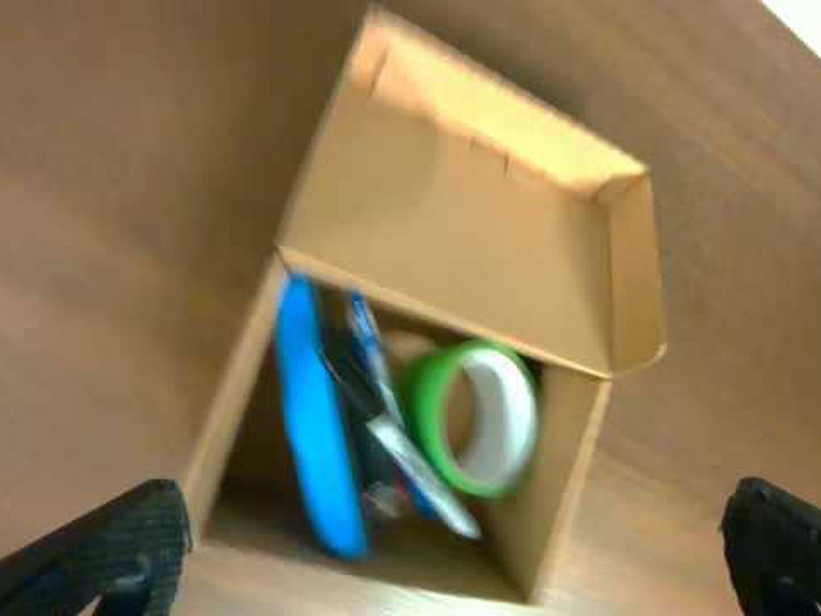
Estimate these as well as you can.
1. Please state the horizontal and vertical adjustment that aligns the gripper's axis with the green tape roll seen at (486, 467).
1.5 cm to the right / 17.3 cm down
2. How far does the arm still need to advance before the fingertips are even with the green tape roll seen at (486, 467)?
20.1 cm
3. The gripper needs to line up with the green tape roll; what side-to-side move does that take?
1.5 cm to the right
